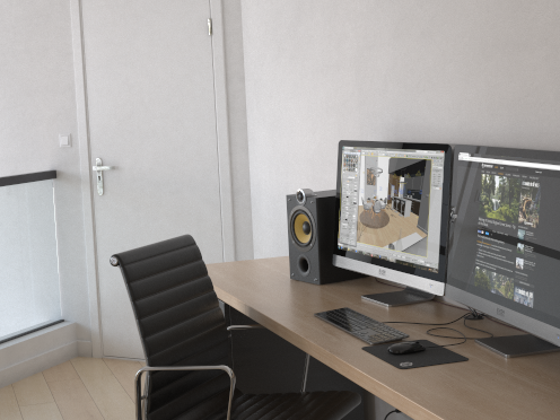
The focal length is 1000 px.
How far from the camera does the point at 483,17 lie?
2.99 metres

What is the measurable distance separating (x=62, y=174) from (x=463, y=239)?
3.34 metres

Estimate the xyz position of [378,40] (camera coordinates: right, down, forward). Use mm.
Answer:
(359, -621, 3665)

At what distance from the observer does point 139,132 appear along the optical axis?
18.0 feet

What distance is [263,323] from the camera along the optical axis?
10.8ft

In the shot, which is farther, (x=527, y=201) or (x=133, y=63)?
(x=133, y=63)

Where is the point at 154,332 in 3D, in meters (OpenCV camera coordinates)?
(-0.39, 0.38, 3.11)

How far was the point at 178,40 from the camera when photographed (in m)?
5.32

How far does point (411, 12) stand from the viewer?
3413 mm

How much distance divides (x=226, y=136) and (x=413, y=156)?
2159 mm

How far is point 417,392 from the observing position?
7.79ft

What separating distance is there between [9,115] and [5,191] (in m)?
0.67

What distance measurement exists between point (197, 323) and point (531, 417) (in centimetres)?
141

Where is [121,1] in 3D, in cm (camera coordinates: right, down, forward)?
(-88, -115, 545)

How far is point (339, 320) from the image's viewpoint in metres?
3.11

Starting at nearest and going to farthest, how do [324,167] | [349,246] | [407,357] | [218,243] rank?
[407,357] < [349,246] < [324,167] < [218,243]

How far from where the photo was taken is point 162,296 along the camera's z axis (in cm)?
319

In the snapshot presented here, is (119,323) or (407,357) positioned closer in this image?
(407,357)

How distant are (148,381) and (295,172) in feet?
5.75

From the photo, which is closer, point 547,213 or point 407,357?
point 547,213

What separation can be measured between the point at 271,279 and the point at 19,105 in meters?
2.61

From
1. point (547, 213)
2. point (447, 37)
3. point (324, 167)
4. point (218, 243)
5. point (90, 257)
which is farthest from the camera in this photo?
point (90, 257)

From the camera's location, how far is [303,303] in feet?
11.3
